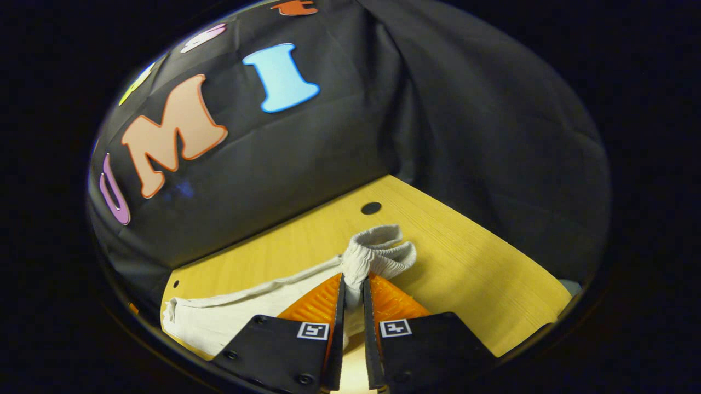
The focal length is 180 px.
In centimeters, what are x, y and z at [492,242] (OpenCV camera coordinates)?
(26.7, 8.8, 24.4)

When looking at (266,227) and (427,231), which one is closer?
(427,231)

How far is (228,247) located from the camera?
49.9cm

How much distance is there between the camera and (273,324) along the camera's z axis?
0.062m

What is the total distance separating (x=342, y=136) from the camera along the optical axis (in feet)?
1.606

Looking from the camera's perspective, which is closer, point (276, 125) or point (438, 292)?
point (438, 292)

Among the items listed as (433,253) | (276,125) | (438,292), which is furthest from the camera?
(276,125)

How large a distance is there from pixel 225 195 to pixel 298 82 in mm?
419

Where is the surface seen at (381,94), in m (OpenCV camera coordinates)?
(0.103, -0.406, 0.482)

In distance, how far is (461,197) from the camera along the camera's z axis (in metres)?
0.603

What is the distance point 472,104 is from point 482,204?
0.428 meters

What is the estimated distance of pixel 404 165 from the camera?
2.184 feet

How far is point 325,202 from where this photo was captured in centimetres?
58.2

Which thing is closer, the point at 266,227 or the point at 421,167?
the point at 266,227

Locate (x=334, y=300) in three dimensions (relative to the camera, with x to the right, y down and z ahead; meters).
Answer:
(-0.011, 0.074, 0.098)

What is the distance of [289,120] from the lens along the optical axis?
15.99 inches

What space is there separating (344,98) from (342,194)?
358 millimetres

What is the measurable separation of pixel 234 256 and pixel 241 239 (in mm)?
85

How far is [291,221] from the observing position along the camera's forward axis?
536 mm

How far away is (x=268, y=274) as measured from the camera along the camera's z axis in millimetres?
344

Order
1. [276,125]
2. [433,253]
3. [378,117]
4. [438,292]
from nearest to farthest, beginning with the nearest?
[438,292] < [433,253] < [276,125] < [378,117]

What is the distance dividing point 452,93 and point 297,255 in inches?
30.93

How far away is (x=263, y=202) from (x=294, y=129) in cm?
26.0
